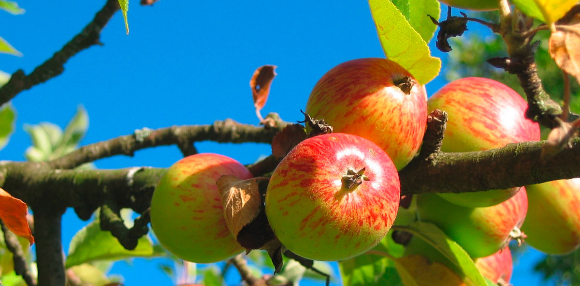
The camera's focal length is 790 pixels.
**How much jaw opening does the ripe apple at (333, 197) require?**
62 mm

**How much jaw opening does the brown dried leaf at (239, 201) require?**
19 mm

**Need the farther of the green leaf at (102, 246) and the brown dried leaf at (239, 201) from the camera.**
the green leaf

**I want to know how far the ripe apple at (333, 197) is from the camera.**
351 mm

